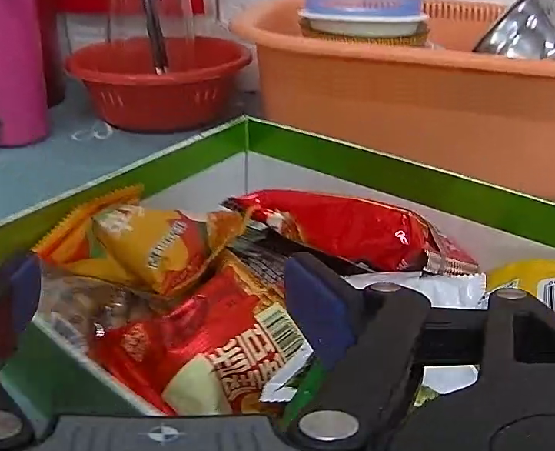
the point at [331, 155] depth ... 0.337 metres
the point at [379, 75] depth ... 0.355 metres
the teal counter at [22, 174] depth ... 0.438 metres
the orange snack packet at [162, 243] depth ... 0.247 metres
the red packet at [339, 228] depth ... 0.266 metres
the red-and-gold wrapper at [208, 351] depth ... 0.210 metres
